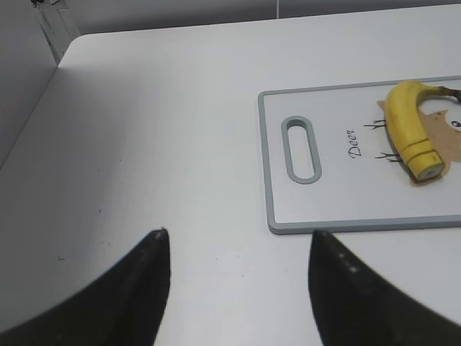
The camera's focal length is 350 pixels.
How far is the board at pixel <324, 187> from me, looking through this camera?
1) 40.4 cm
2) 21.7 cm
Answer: 1
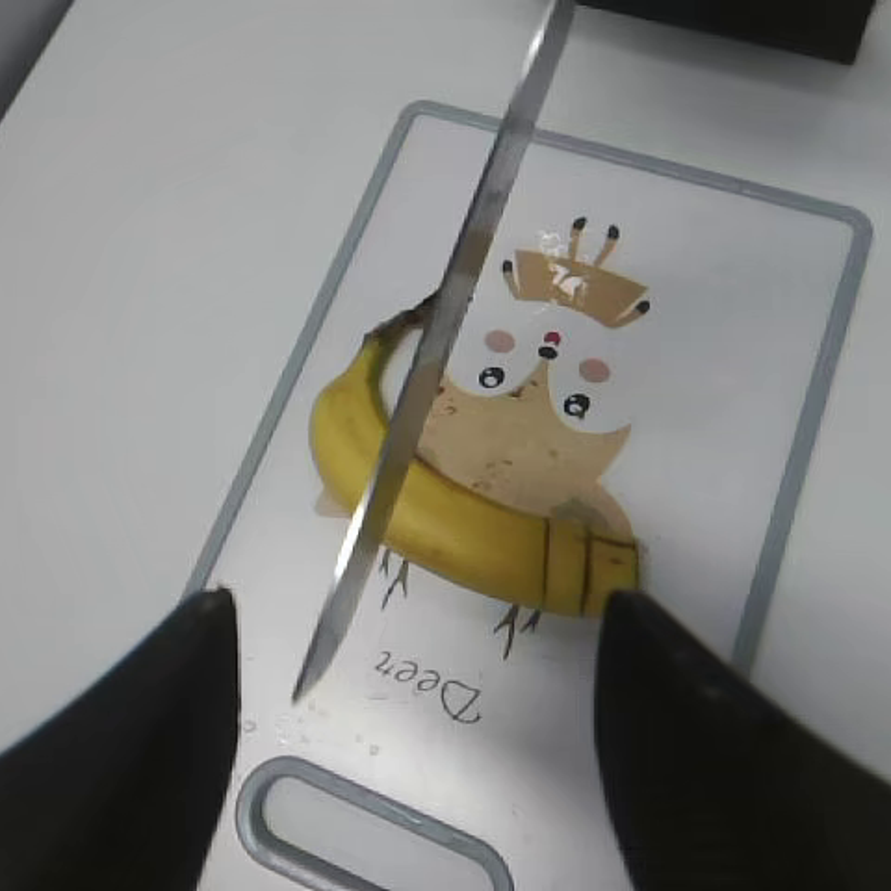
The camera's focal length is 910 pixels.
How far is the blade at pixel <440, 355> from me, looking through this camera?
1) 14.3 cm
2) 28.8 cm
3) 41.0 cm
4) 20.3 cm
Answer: 3
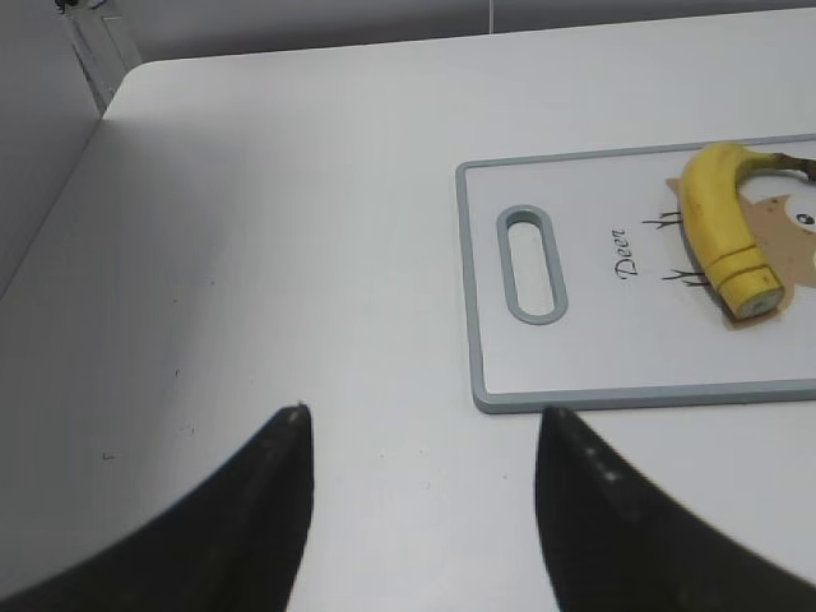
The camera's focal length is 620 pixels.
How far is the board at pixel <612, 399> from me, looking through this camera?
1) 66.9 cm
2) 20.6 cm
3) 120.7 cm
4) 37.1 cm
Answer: 4
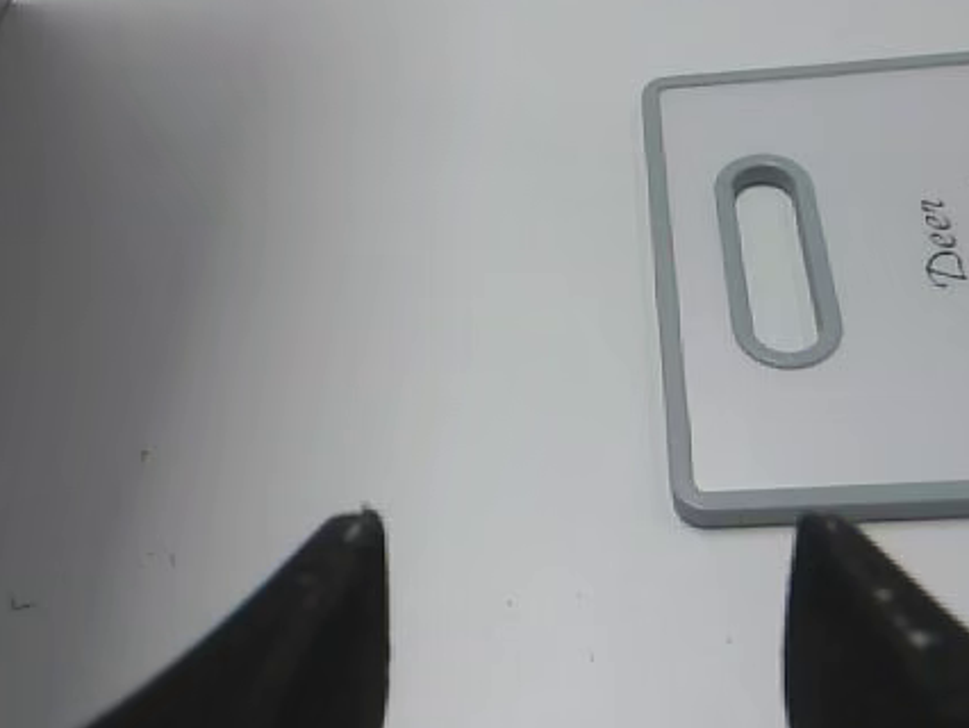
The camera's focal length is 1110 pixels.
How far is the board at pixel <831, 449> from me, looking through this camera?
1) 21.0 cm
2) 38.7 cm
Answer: 2
